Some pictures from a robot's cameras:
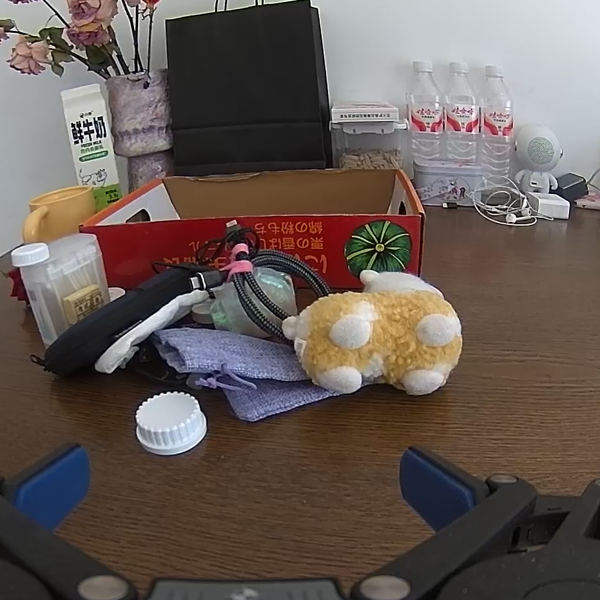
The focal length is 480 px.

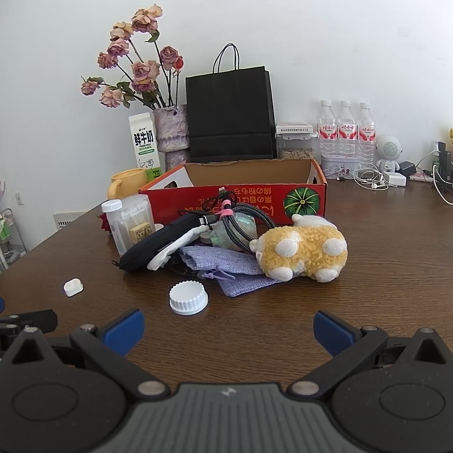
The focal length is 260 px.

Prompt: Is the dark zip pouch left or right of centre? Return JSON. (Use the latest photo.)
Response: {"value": "left"}

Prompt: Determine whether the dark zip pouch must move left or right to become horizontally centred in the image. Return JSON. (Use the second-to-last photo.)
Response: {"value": "right"}

